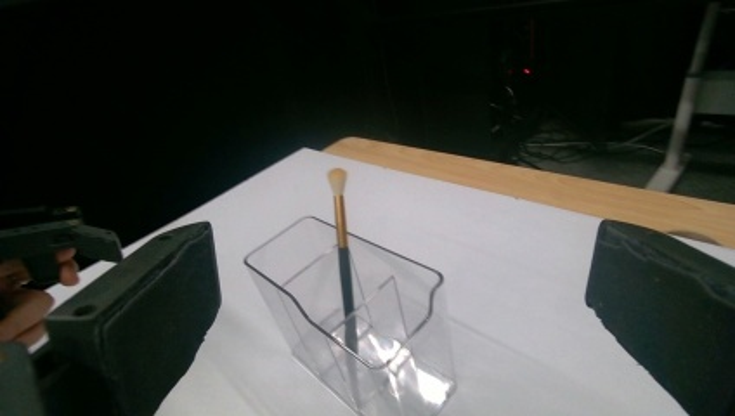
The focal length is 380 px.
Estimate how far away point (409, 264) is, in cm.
22.5
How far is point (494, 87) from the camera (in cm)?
169.7
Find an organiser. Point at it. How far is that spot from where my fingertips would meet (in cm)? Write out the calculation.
Where the fingertips would meet: pixel (396, 230), depth ≈ 11.2 cm
Organiser: pixel (286, 286), depth ≈ 23.6 cm
Ahead = object depth - fingertip depth = 23.6 - 11.2 = 12.4 cm
Right of the fingertips ≈ -5.9 cm
Down from the fingertips ≈ 4.3 cm
Distance = √(ahead² + right² + down²) = √(12.4² + (-5.9)² + 4.3²) = 14.4 cm
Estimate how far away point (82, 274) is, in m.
0.474
